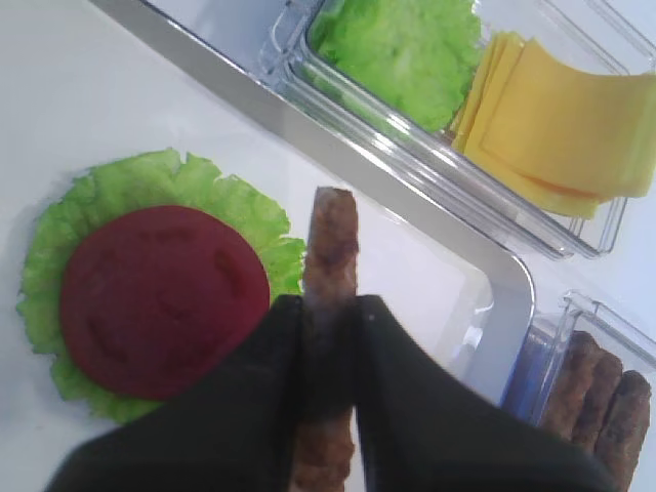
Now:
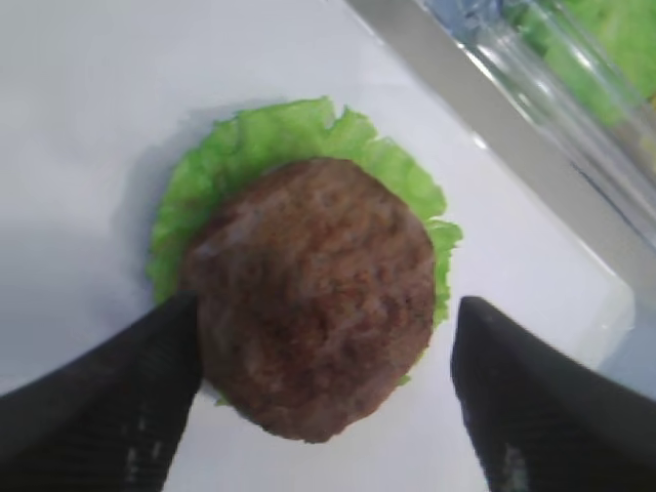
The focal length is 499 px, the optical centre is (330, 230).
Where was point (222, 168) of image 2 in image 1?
[83, 216]
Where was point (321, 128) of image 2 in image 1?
[169, 173]
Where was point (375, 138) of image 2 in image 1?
[221, 177]
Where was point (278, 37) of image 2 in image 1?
[131, 105]
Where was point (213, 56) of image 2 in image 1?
[75, 127]
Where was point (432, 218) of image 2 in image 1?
[280, 237]
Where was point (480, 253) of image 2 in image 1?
hidden
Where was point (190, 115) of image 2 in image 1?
[57, 176]
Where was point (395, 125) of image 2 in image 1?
[246, 165]
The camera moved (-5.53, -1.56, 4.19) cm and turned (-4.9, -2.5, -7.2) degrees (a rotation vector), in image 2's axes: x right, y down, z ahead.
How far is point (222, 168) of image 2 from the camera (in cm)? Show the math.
Same point in image 1: (83, 216)
Lens distortion: small
With the camera's turn undone = (83, 216) rotated by (4.9, 2.5, 7.2) degrees = (114, 145)
Shift in x = 114 − 222 = -108 px
Pixels from centre = 114 − 330 = -216 px
Depth = (focal length × move right − pixels from centre × move ahead) / shift = (499 × (-5.53) − (-216) × 4.19) / (-108) = (-2759.47 − (-905.04)) / (-108) = -1854.43 / (-108) = 17.2 cm
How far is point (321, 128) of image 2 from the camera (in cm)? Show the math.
Same point in image 1: (169, 173)
Lens distortion: small
With the camera's turn undone = (169, 173) rotated by (4.9, 2.5, 7.2) degrees = (202, 112)
Shift in x = 202 − 321 = -119 px
Pixels from centre = 202 − 330 = -128 px
Depth = (focal length × move right − pixels from centre × move ahead) / shift = (499 × (-5.53) − (-128) × 4.19) / (-119) = (-2759.47 − (-536.32)) / (-119) = -2223.15 / (-119) = 18.7 cm
